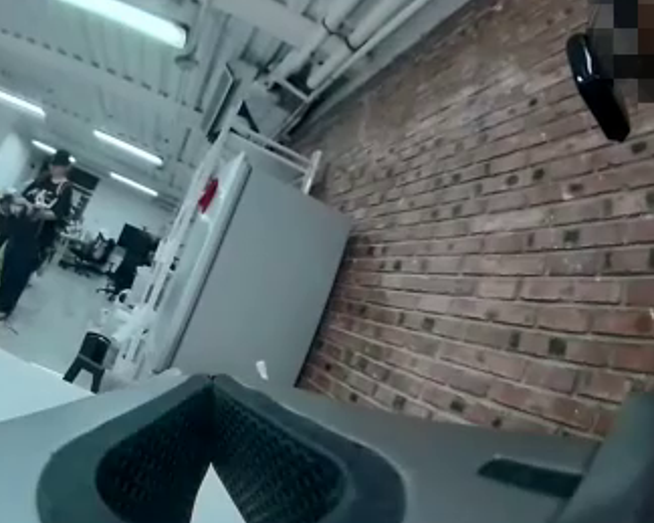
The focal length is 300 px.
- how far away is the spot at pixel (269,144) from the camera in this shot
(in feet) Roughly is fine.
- about 6 ft
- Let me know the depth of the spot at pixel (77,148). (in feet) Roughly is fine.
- about 10 ft
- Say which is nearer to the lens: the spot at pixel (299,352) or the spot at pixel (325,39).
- the spot at pixel (299,352)
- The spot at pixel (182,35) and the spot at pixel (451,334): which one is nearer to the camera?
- the spot at pixel (451,334)
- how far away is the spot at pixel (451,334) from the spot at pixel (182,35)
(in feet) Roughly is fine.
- about 7 ft
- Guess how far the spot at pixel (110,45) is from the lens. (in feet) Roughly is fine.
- about 7 ft
